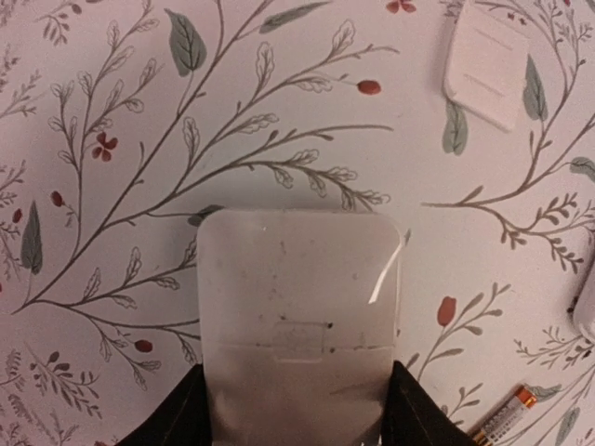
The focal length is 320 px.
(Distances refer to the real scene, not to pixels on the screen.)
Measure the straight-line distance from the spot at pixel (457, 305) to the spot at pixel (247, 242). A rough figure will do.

approximately 8cm

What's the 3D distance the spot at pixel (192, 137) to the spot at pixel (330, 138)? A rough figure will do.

approximately 5cm

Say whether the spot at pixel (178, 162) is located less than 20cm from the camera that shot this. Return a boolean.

true

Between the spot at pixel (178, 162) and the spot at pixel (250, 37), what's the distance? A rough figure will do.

approximately 5cm

